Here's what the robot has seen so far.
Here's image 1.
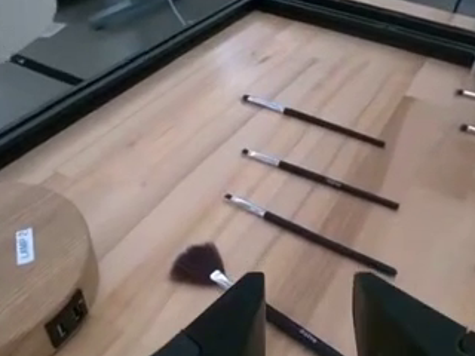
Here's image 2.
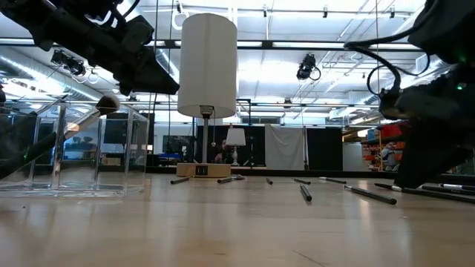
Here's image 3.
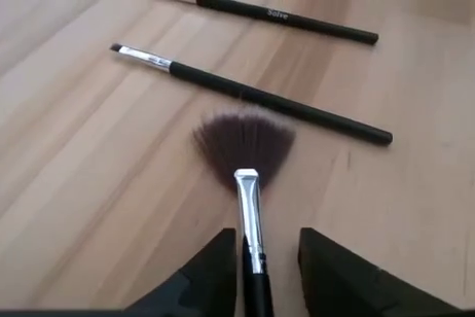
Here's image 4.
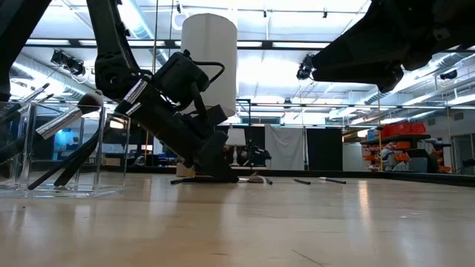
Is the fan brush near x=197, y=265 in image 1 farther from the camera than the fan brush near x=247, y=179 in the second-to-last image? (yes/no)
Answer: yes
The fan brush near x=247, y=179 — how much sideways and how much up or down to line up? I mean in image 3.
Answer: left by 0.8 cm, then up by 2.2 cm
